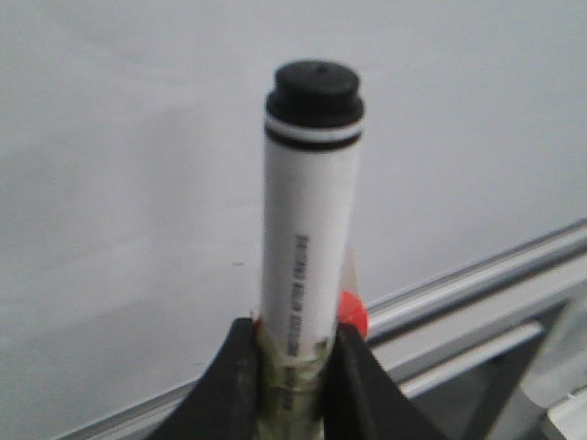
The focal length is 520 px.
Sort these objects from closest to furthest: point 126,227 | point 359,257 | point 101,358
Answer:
1. point 126,227
2. point 101,358
3. point 359,257

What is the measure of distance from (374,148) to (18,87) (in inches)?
3.90

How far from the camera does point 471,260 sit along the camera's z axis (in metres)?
0.244

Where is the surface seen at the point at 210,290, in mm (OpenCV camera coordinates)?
(-27, 23, 170)

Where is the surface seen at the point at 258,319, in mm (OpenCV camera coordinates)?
(-7, 20, 104)

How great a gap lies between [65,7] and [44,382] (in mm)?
114

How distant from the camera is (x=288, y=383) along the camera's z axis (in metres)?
0.103

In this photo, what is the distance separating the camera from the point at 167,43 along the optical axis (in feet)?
0.365

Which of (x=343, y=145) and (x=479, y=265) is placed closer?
(x=343, y=145)

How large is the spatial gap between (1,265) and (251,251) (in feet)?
0.227

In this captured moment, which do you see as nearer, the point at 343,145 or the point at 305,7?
the point at 343,145

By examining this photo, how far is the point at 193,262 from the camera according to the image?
0.517ft

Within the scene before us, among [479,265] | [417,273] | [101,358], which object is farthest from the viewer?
[479,265]

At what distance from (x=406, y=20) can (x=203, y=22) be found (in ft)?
0.185

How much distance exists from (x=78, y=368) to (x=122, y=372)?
0.054ft

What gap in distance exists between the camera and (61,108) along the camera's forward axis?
0.110 m

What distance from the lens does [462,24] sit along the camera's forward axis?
147mm

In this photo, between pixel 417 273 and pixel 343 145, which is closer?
pixel 343 145

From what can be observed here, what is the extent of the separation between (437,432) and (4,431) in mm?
149

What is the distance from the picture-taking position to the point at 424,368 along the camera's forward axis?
300mm

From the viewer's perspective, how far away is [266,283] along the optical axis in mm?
93

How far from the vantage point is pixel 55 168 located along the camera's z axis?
118 mm

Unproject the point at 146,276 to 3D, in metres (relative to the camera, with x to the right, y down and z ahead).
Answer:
(-0.043, 0.017, 0.152)
